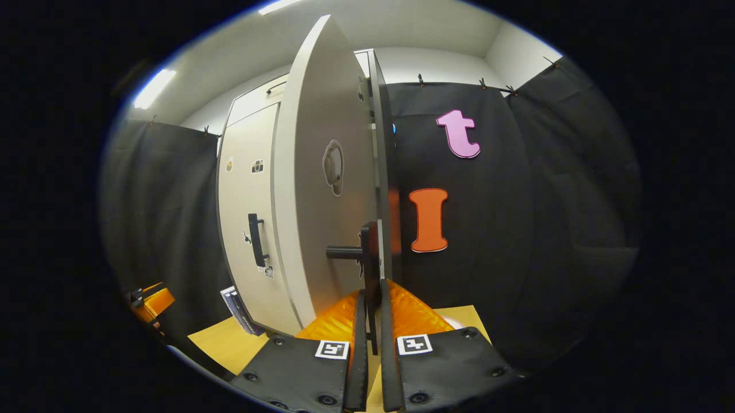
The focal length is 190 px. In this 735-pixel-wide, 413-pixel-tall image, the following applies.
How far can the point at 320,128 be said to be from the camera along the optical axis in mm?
127

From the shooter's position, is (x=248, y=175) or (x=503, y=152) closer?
(x=248, y=175)

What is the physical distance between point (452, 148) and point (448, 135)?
0.091 m

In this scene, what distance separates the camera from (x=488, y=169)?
871 millimetres

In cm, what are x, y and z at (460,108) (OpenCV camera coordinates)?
(57.2, -72.5, 87.9)

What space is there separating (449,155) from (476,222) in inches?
17.69

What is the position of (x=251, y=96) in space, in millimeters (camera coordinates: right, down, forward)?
(-376, -418, 389)

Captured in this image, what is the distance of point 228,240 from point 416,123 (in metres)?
1.087

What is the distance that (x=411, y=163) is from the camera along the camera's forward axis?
3.089 ft

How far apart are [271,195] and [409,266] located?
84.7 centimetres

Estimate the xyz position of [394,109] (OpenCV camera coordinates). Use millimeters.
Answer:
(156, -683, 937)

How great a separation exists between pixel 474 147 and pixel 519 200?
1.497 ft

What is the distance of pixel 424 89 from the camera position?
2.988ft

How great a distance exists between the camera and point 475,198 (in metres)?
0.896

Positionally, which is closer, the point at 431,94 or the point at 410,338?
the point at 410,338

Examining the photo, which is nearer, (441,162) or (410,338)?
(410,338)

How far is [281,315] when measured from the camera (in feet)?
1.338

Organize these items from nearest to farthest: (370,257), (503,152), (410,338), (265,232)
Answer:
(410,338), (370,257), (265,232), (503,152)

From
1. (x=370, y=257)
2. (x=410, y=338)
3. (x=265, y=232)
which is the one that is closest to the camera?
(x=410, y=338)

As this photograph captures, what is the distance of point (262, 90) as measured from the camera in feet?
1.234

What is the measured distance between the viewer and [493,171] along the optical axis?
866 mm

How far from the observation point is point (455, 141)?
0.899 metres

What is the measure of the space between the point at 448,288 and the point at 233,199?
3.763ft
